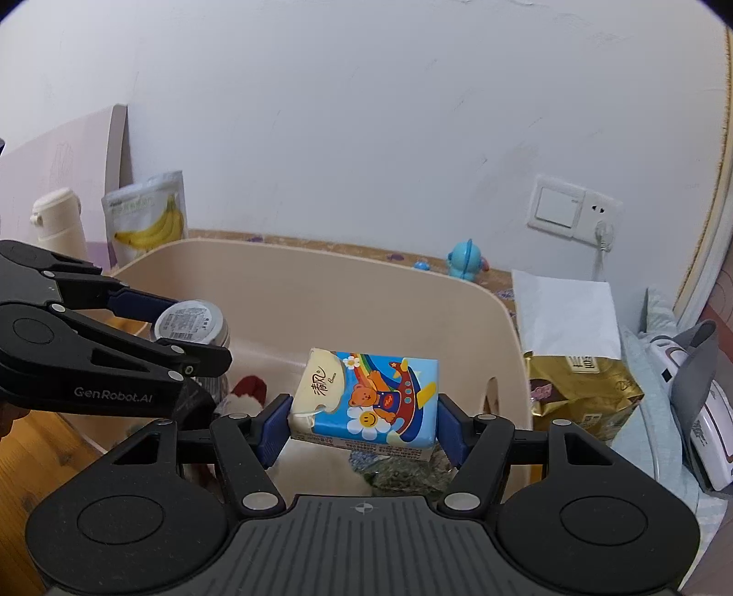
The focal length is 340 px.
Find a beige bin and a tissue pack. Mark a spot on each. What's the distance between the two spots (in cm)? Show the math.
Beige bin: at (286, 300), depth ≈ 28.6 cm
Tissue pack: at (357, 402), depth ≈ 12.6 cm
Offset across the image ≈ 7.9 cm
Depth offset = 28.6 - 12.6 = 16.0 cm
Total distance = √(offset across the image² + depth offset²) = √(7.9² + 16.0²) = 17.8 cm
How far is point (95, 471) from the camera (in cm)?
5.3
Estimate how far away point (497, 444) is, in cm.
7.9
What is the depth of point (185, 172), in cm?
54.7
